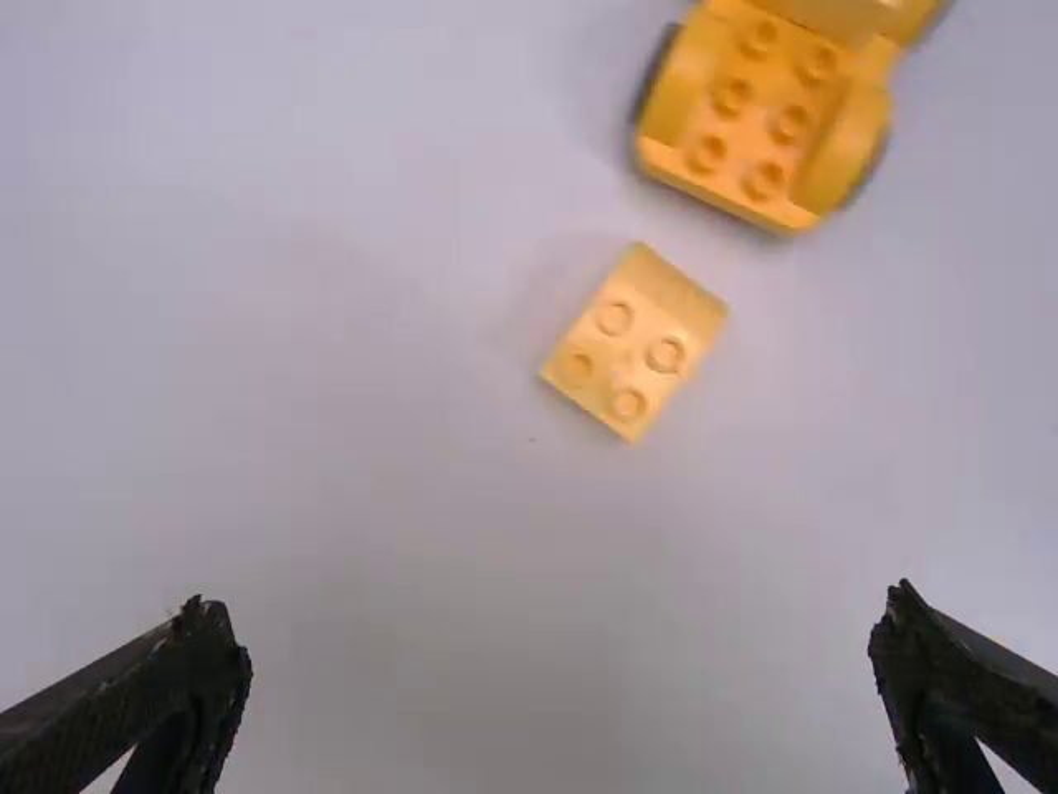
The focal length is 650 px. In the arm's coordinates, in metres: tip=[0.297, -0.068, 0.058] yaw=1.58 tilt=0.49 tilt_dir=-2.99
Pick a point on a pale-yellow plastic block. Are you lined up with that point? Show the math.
Pale-yellow plastic block: pixel (633, 348)
Going straight down, the gripper lands at: (569, 530)
Offset right in the image ≈ 0.017 m
Offset up in the image ≈ 0.051 m
Image right, in the arm's axes = (cos(yaw), sin(yaw)) = (cos(1.58), sin(1.58)) = (-0.009, 1.000)
Image up, in the arm's axes = (-sin(yaw), cos(yaw)) = (-1.000, -0.009)
Move = offset right × image right + offset up × image up = 0.017 × (-0.009, 1.000) + 0.051 × (-1.000, -0.009) = (-0.051, 0.017) m
New position = tip + move = (0.297, -0.068) + (-0.051, 0.017) = (0.246, -0.051) m
Distance to move = √((-0.051)² + 0.017²) = 0.054 m
Lined up (within 0.02 m)? 0.054 ≥ 0.02, so no
